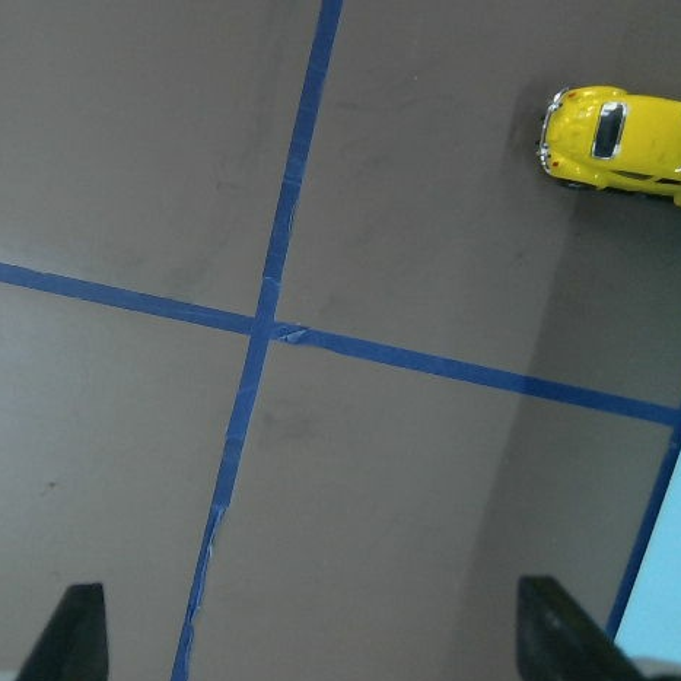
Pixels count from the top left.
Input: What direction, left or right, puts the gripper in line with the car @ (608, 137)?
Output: right
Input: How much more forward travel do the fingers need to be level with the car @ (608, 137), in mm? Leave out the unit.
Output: 169
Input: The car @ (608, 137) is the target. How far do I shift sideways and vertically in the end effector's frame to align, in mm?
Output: right: 153, up: 143
